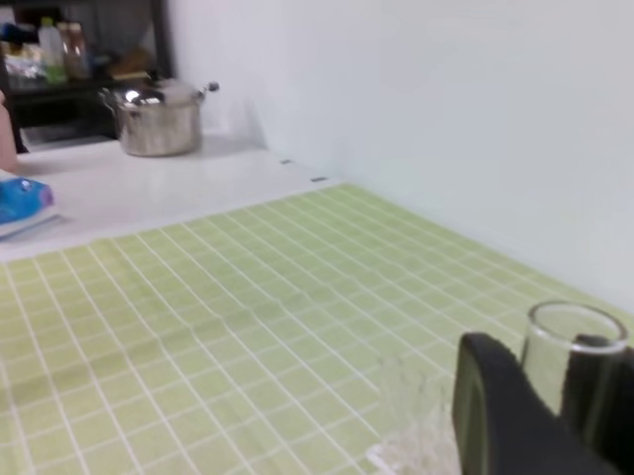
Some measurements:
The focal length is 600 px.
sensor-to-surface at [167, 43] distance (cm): 204.6
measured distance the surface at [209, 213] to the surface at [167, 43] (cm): 118.1
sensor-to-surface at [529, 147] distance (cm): 81.9
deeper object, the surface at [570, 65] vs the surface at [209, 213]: surface at [209, 213]
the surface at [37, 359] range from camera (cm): 66.3
